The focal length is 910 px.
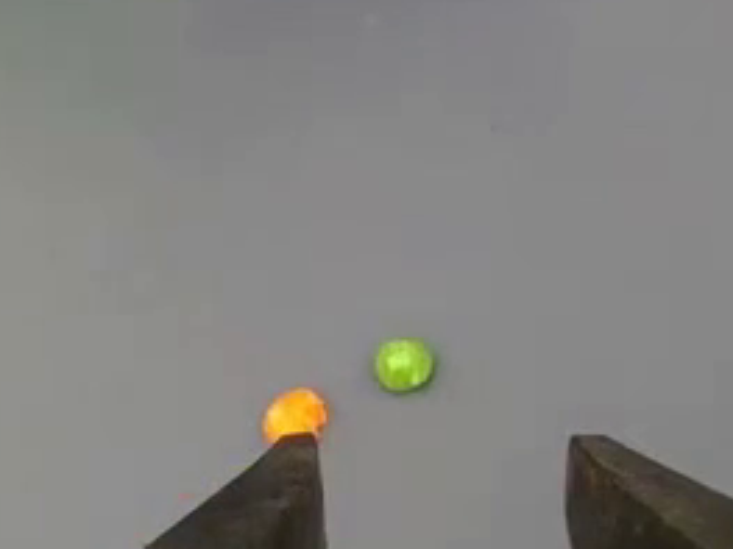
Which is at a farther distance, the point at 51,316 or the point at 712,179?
the point at 51,316

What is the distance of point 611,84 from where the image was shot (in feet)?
0.92

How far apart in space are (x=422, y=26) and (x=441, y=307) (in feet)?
0.39

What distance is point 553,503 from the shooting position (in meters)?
0.20

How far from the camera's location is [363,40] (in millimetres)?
317

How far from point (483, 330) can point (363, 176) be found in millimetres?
68

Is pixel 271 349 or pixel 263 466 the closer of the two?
pixel 263 466

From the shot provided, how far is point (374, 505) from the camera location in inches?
8.40

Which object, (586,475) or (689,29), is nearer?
(586,475)

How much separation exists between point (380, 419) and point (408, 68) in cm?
12.9

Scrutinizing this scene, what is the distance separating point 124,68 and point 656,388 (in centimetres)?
22.4

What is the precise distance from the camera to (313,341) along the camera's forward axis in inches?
9.68

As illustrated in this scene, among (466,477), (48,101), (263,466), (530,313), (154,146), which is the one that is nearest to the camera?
(263,466)

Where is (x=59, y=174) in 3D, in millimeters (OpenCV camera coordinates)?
(-104, -34, 309)

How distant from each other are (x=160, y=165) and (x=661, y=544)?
0.25 metres

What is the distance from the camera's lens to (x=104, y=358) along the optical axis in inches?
10.16

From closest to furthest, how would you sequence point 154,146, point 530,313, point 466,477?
1. point 466,477
2. point 530,313
3. point 154,146

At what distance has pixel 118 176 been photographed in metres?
0.30

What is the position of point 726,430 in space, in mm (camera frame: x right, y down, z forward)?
(83, 36, 207)

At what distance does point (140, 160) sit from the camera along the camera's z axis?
30.5 centimetres

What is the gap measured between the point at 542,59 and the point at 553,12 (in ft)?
0.07

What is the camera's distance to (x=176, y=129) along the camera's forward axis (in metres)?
0.31

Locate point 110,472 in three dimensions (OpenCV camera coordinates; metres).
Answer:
(-0.067, 0.052, 0.234)
